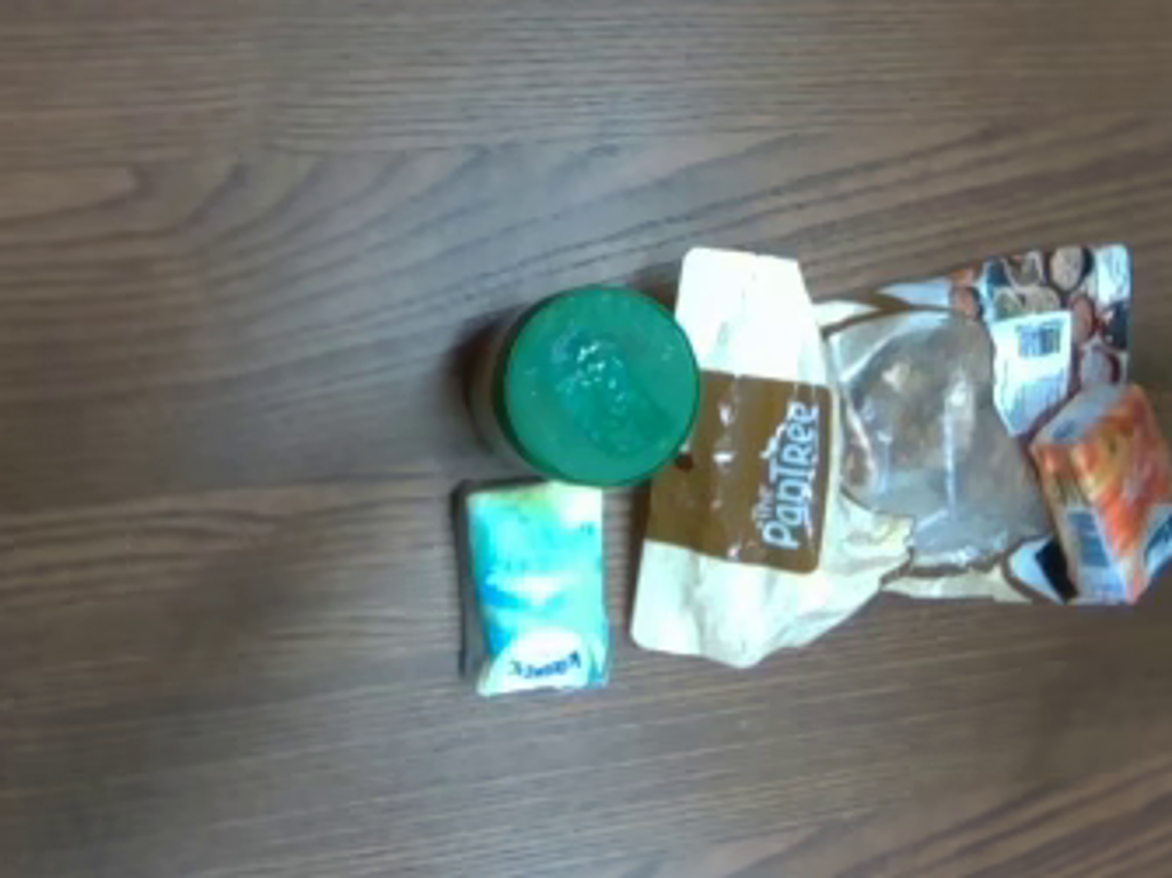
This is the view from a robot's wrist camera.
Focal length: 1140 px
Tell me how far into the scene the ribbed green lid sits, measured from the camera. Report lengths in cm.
37.0 centimeters

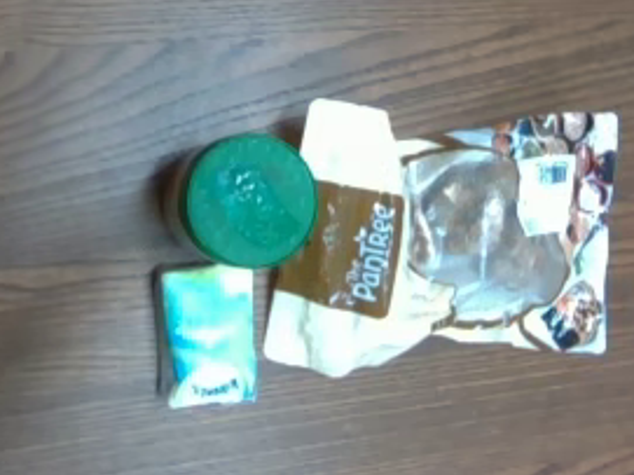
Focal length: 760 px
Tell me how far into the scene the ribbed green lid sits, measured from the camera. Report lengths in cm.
36.9 centimeters

